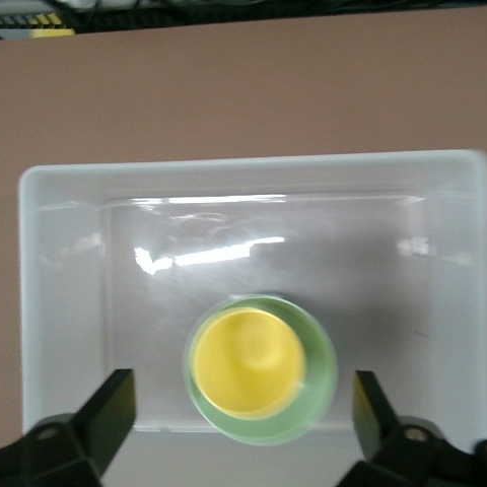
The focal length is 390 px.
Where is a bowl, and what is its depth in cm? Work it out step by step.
Pixel: (318, 390)
Edge pixels: (224, 433), (296, 305)
Size in the image = sqrt((296 - 224)^2 + (433 - 305)^2) = 147 px
True size: about 11.4 cm
Distance = focal length * true size / size in the image = 390 * 11.4 / 147 = 30.2 cm
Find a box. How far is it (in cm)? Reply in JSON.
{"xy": [63, 305], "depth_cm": 32.0}
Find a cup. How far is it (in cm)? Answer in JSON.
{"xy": [248, 361], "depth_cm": 29.6}
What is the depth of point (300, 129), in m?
0.36
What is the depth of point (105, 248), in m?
0.37
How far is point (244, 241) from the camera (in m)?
0.36
